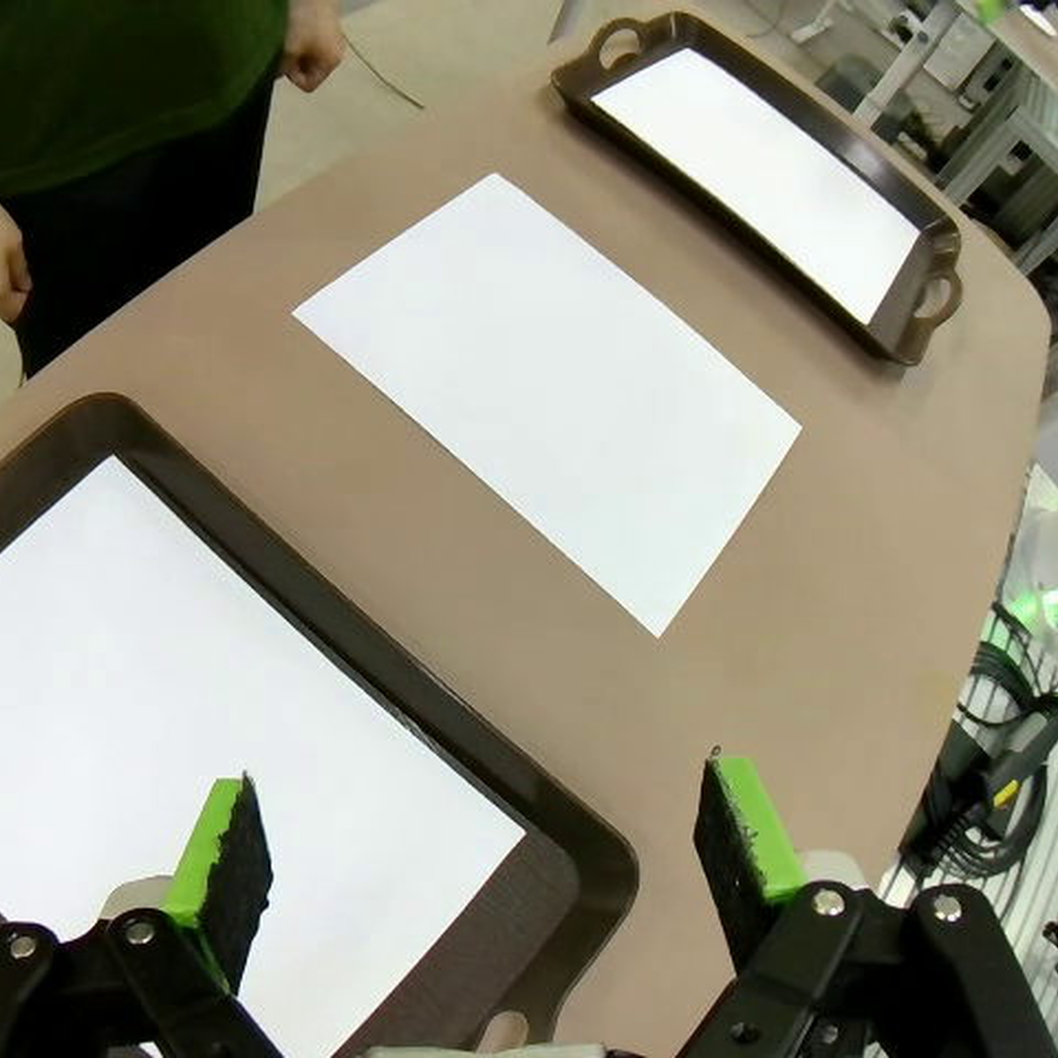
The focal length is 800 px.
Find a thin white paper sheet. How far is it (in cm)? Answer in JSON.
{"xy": [580, 397], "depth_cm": 50.0}
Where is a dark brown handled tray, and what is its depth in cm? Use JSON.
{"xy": [922, 298], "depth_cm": 63.3}
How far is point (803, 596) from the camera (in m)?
0.49
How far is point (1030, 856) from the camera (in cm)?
62.4
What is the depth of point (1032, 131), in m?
1.41
